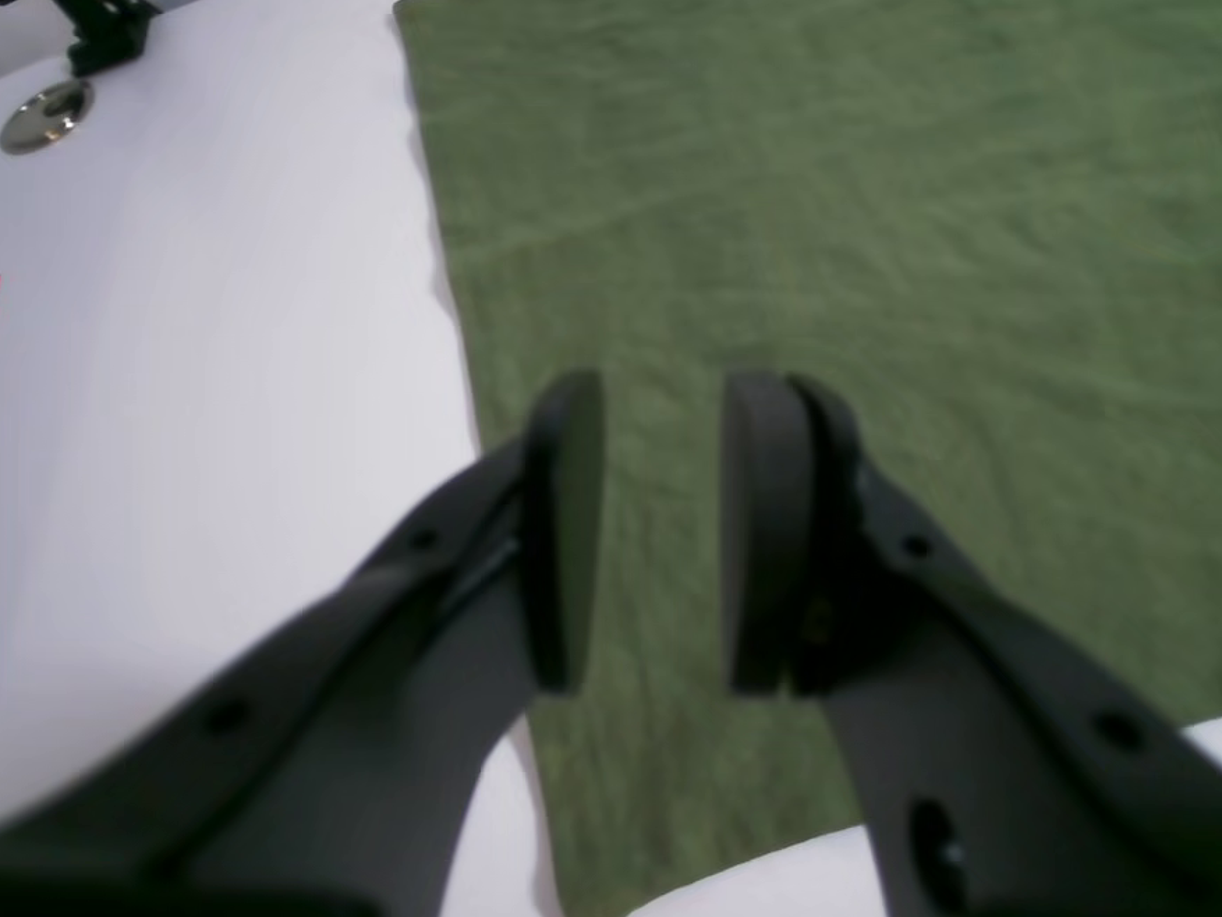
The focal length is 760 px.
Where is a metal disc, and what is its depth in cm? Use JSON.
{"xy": [45, 117], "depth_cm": 48.0}
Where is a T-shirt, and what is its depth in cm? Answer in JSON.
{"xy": [1020, 247], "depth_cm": 27.9}
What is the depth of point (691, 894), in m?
0.212
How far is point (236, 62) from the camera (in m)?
0.459
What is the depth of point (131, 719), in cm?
27.9
